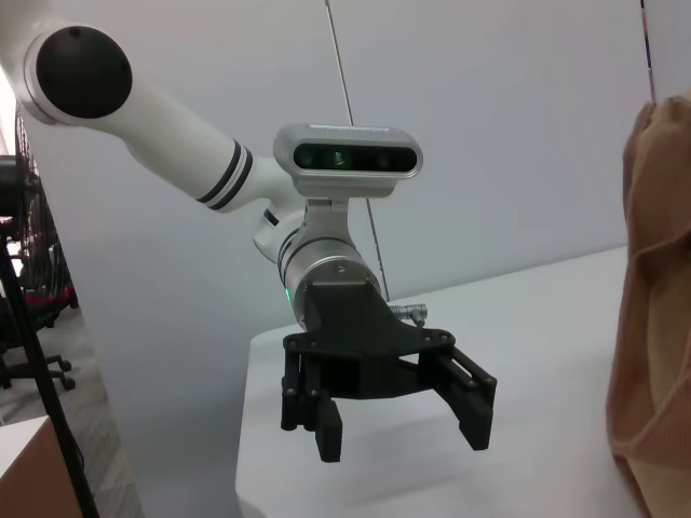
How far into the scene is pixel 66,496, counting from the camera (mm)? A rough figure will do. 1384
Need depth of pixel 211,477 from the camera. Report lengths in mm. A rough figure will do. 896
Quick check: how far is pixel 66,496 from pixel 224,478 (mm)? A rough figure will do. 677
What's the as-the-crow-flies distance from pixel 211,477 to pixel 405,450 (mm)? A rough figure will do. 501
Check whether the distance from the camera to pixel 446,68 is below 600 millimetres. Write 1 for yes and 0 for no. 0
